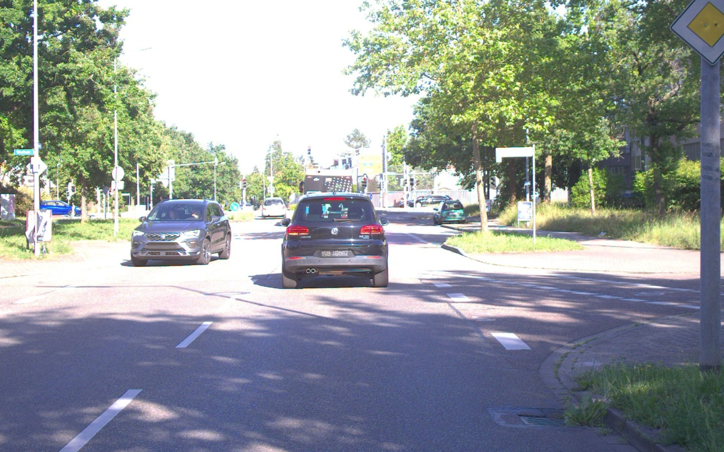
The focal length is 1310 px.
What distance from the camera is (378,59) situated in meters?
40.9

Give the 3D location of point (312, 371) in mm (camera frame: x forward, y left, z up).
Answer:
(11955, 455, -1325)

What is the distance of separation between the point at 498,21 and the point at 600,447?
35.1 metres

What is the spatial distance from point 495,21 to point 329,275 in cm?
2107

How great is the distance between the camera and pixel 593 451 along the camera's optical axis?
8.26 metres

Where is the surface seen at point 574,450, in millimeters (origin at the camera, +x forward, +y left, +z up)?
(8230, -1335, -1406)

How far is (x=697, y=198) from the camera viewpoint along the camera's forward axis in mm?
52390

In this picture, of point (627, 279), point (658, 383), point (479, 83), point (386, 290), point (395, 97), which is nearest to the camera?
point (658, 383)

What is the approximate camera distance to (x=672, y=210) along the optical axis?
4803 centimetres

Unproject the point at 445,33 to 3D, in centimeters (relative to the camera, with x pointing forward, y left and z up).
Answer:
(3969, -253, 582)

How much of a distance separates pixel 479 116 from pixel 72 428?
3129cm

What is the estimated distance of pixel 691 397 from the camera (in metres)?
8.20

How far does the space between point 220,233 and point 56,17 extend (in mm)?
10547

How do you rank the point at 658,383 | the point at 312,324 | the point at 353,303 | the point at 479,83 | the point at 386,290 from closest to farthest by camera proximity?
the point at 658,383
the point at 312,324
the point at 353,303
the point at 386,290
the point at 479,83

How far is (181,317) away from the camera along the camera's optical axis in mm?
17446

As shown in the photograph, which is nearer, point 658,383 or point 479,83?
point 658,383

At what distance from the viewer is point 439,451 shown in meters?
8.23

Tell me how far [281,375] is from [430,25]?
3216cm

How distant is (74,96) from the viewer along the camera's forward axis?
51308mm

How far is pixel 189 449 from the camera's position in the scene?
823 centimetres

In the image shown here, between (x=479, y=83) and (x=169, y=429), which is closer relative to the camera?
(x=169, y=429)

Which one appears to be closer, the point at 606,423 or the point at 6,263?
the point at 606,423

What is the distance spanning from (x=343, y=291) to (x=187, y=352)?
8.92m
